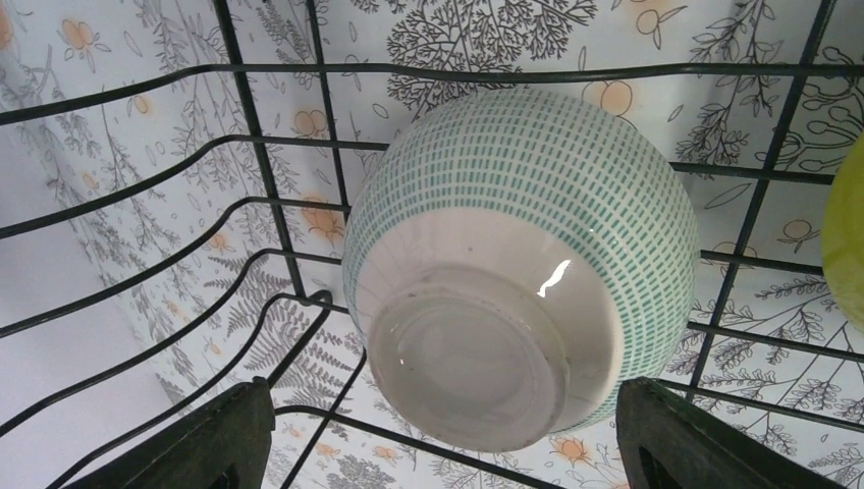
Say the yellow-green bowl seen at (844, 209) is blown leftward. Does it drift toward the middle or the edge of the image? Answer in JSON. -> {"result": "the middle"}
Say the yellow-green bowl seen at (844, 209) is blown leftward. Does it drift toward the edge or the middle of the image? Answer in JSON. -> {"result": "the middle"}
